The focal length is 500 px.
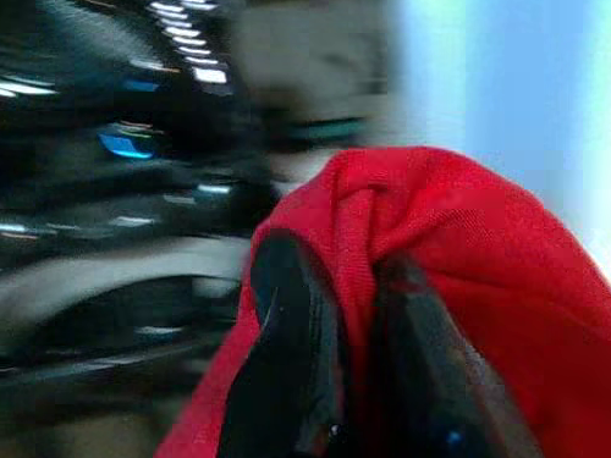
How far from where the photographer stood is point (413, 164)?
9.6cm

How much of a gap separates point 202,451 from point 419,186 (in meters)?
0.06

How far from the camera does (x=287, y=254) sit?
0.282ft

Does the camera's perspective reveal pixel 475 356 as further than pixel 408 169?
No

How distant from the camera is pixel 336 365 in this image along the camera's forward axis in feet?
0.20

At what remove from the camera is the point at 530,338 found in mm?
93

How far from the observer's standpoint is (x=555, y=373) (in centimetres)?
9.1

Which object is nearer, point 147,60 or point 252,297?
point 252,297

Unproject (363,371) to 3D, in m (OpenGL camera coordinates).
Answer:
(0.009, -0.022, -0.076)

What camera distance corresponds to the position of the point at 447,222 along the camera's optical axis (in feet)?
0.30

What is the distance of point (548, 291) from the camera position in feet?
0.30

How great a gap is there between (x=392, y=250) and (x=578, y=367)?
4.0cm

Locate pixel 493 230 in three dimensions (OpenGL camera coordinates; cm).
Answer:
(3.5, 0.0, -9.3)

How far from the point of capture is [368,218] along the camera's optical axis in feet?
0.30

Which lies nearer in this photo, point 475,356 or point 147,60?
point 475,356

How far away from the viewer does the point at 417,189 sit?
9.6cm

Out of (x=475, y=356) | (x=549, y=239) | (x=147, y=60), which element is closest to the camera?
(x=475, y=356)

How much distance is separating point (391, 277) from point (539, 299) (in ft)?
0.10

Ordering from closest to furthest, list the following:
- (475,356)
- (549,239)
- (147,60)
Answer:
(475,356)
(549,239)
(147,60)

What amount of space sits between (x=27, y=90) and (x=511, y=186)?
75.5 cm

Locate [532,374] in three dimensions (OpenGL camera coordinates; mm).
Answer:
(43, -28, -92)

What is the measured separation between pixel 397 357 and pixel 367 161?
0.04m
